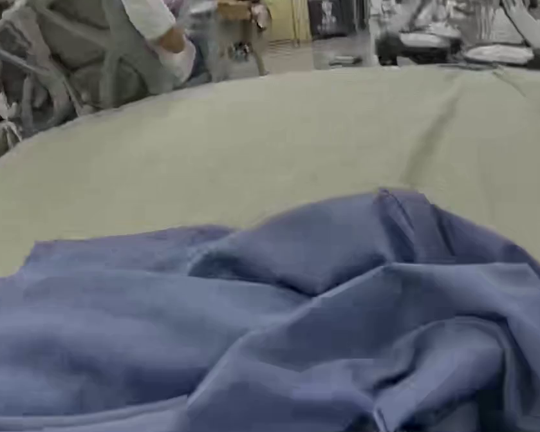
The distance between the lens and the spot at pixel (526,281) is 111 millimetres.
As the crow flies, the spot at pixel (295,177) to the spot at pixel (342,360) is 214 millimetres.
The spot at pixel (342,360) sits 120 millimetres from the camera.
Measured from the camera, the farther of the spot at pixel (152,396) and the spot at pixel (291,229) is the spot at pixel (291,229).
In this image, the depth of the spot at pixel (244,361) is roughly 121 millimetres.
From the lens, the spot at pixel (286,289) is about 158 millimetres away.
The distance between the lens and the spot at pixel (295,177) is 317 millimetres.
